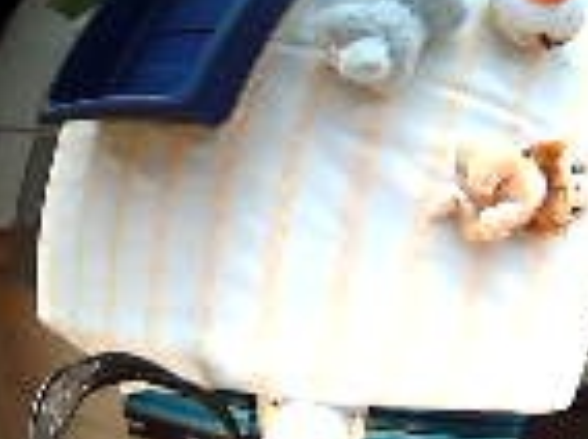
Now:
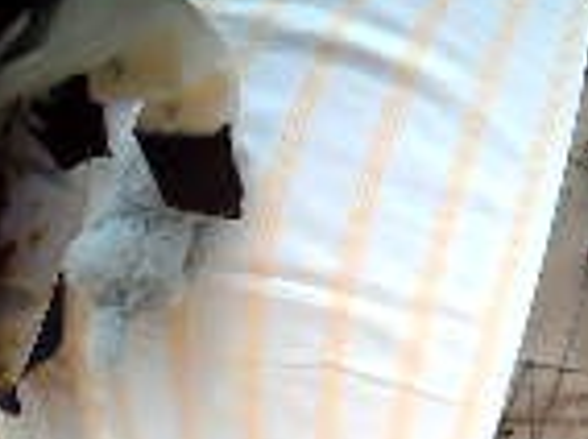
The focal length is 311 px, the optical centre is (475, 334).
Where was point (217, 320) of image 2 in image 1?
[417, 115]
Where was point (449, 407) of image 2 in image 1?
[582, 225]
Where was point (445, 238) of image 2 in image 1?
[580, 99]
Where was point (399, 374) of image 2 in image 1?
hidden
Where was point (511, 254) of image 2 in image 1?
out of view
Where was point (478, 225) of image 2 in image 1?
out of view
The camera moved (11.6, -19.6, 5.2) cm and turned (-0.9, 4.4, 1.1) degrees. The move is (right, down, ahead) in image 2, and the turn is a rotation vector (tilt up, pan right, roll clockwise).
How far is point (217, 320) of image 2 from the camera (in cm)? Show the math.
In image 1: (417, 115)
Lens distortion: too large to triangulate
Estimated depth ≈ 18.9 cm
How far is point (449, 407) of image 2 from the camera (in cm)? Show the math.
In image 1: (582, 225)
Lens distortion: too large to triangulate
Estimated depth ≈ 28.0 cm
